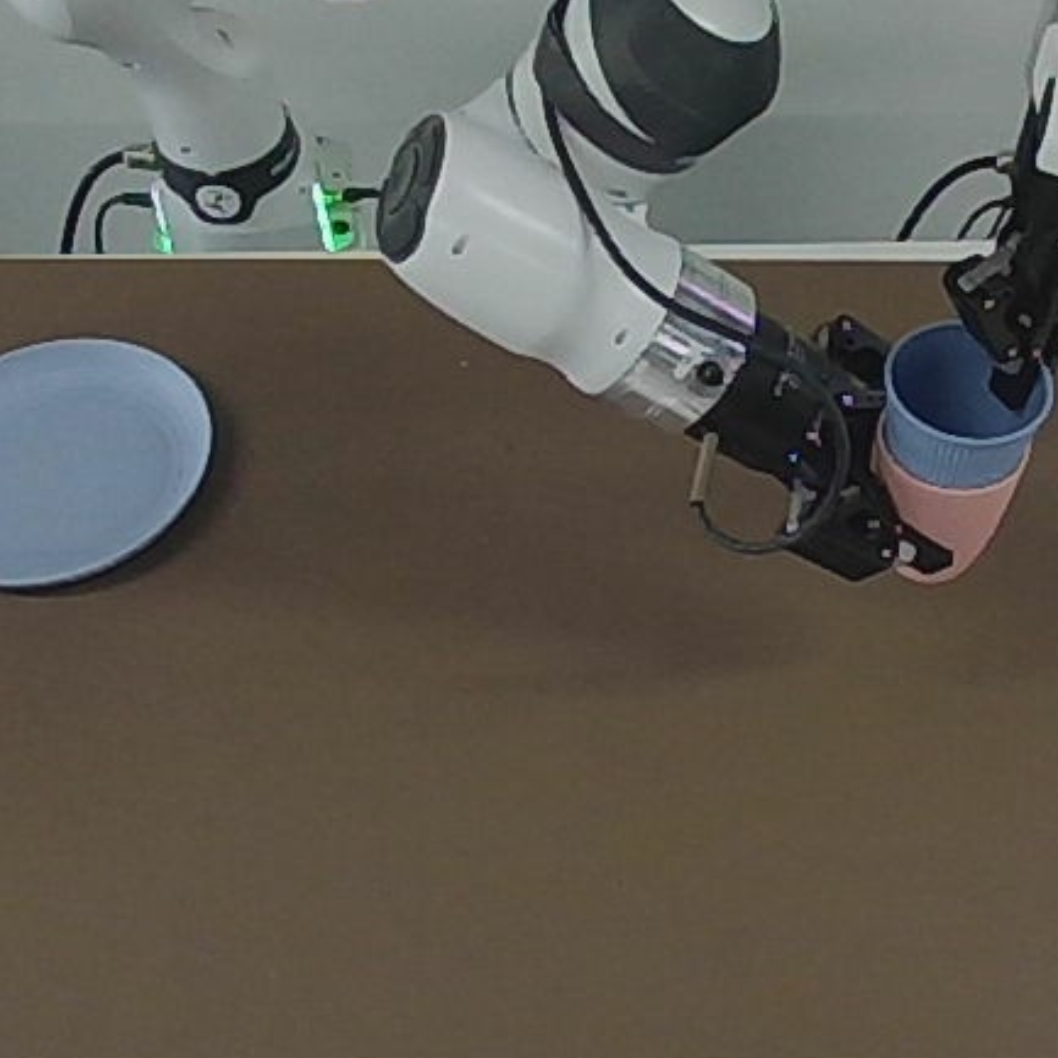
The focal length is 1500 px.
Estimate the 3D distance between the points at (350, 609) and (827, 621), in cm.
33.1
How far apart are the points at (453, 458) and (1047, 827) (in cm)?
50.2
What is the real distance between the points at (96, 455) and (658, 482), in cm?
41.4
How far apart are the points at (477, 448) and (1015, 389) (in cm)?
48.5
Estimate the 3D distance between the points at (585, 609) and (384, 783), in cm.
18.2
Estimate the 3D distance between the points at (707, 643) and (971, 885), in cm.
23.9
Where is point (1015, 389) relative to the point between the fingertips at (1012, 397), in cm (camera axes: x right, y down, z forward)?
-0.3, -0.2, -2.0
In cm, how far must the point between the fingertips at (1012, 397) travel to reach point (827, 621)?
29.1
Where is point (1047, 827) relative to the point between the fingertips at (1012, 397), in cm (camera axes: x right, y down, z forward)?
5.5, 25.8, 16.0
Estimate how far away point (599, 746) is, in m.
0.981
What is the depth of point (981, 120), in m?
1.931
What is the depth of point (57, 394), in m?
1.137
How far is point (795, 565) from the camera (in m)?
1.073
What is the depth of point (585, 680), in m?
1.012
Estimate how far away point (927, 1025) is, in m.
0.880
